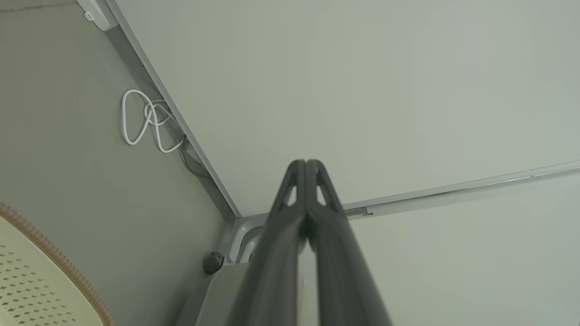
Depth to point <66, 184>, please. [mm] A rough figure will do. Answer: 554 mm.
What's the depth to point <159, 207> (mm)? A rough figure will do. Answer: 762 mm.
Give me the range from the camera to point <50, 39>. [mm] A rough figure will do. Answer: 570 mm.
